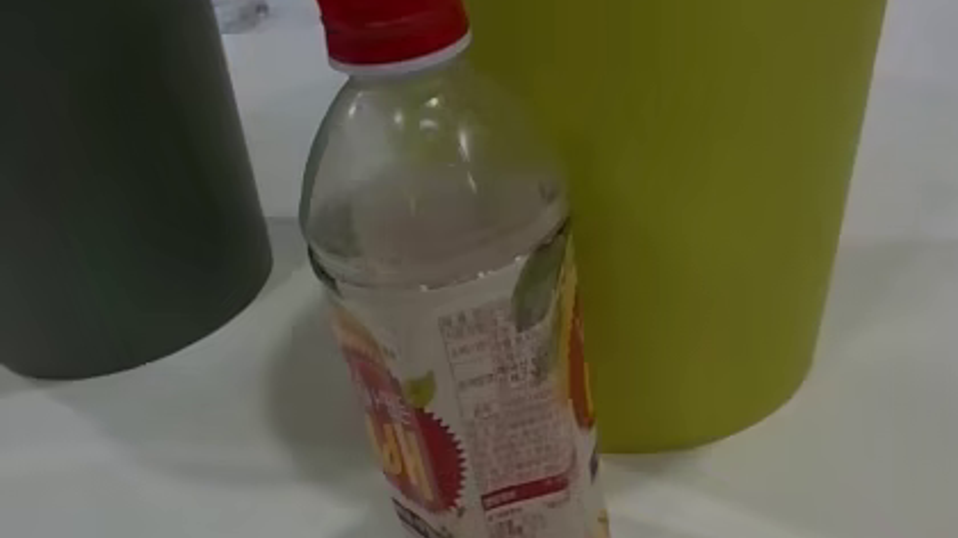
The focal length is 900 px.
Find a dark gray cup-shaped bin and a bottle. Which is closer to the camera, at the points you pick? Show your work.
Dark gray cup-shaped bin: at (103, 87), depth ~ 36.8 cm
Bottle: at (457, 320), depth ~ 21.2 cm
Depths: 21.2 < 36.8
Closer: bottle
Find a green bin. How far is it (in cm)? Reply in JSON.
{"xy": [660, 46], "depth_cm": 23.8}
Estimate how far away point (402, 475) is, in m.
0.256
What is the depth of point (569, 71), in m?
0.243
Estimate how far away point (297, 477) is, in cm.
36.7
